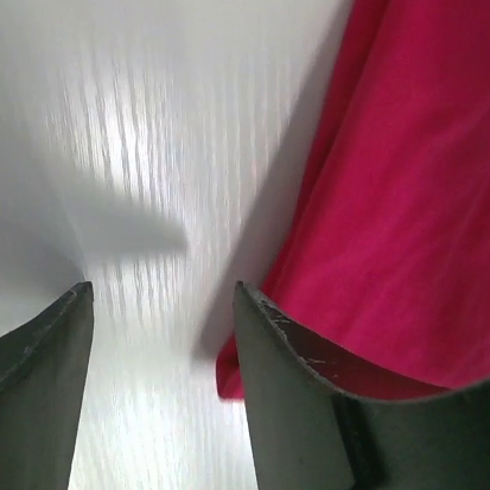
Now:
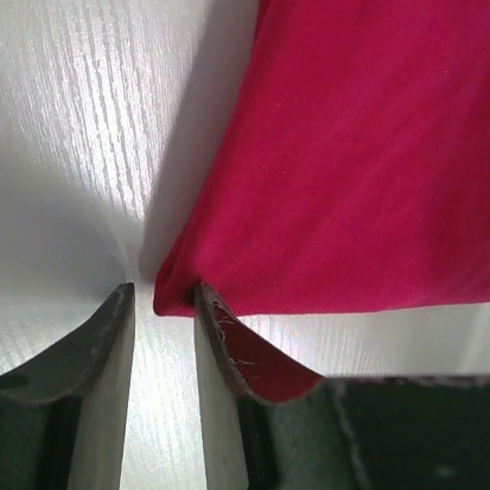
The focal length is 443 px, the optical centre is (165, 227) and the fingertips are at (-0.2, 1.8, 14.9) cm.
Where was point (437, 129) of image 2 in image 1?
[435, 250]
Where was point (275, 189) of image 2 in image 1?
[320, 301]
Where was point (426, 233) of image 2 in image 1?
[431, 330]
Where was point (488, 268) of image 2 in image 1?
[484, 363]
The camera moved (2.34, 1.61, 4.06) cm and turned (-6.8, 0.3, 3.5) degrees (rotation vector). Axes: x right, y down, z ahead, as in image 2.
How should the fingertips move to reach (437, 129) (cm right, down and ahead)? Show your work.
Same point in image 1: (435, 250)
Lens distortion: small
Without the rotation = (435, 250) rotated by (6.8, -0.3, -3.5) degrees = (432, 181)
Shift in y = 181 - 129 = 52 px
Pixels from centre = 181 - 227 = -46 px
Depth = (focal length * move down - pixels from centre * move ahead) / shift = (443 * 1.61 - (-46) * 4.06) / 52 = (713.23 - (-186.76)) / 52 = 899.99 / 52 = 17.3 cm
Right of the camera ~ 10.8 cm
Down from the camera ~ -3.9 cm
Offset = (right, down, depth) - fingertips = (10.8, -3.9, 17.3) - (-0.2, 1.8, 14.9) = (11.0, -5.7, 2.4) cm
Is that point where the fingertips would close? no
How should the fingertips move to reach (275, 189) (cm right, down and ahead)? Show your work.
Same point in image 1: (320, 301)
Lens distortion: small
Without the rotation = (320, 301) rotated by (6.8, -0.3, -3.5) degrees = (318, 238)
Shift in y = 238 - 189 = 49 px
Pixels from centre = 238 - 227 = 11 px
Depth = (focal length * move down - pixels from centre * move ahead) / shift = (443 * 1.61 - 11 * 4.06) / 49 = (713.23 - 44.66) / 49 = 668.57 / 49 = 13.6 cm
Right of the camera = (x - centre x) * depth / focal length = (275 - 165) * 13.6 / 443 = 3.4 cm
Down from the camera = (y - centre y) * depth / focal length = (189 - 227) * 13.6 / 443 = -1.2 cm
Offset = (right, down, depth) - fingertips = (3.4, -1.2, 13.6) - (-0.2, 1.8, 14.9) = (3.6, -3.0, -1.3) cm
Is that point where the fingertips would close? no
